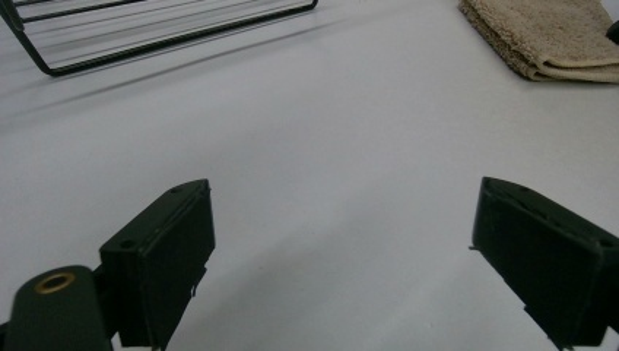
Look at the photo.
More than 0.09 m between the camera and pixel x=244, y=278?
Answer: yes
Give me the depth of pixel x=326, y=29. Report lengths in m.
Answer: 0.250 m
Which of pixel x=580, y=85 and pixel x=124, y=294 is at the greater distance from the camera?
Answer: pixel x=580, y=85
